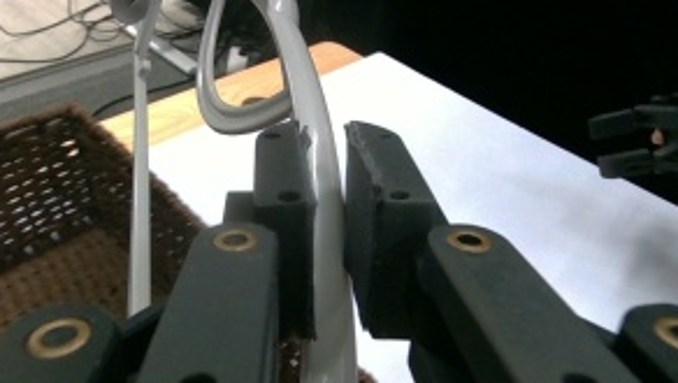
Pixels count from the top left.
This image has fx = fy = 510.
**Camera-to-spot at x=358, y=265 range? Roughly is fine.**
About 9 centimetres.

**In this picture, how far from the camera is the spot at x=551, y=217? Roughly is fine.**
About 59 centimetres.

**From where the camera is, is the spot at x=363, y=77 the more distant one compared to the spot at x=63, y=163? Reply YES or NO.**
YES.

